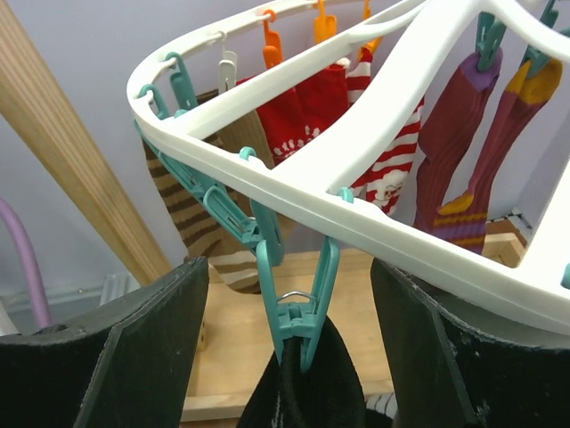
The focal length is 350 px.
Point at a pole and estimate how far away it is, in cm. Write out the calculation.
Position in the image: (71, 160)
Opposite edges: (41, 162), (88, 133)
Apparent span = √((88 - 41)² + (162 - 133)²) = 55 px
True span ≈ 4.2 cm
Distance = focal length · true span / apparent span = 350 · 4.2 / 55 = 26.7 cm
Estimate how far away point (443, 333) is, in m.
0.077
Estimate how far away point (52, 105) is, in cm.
23.7
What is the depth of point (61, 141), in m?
0.246
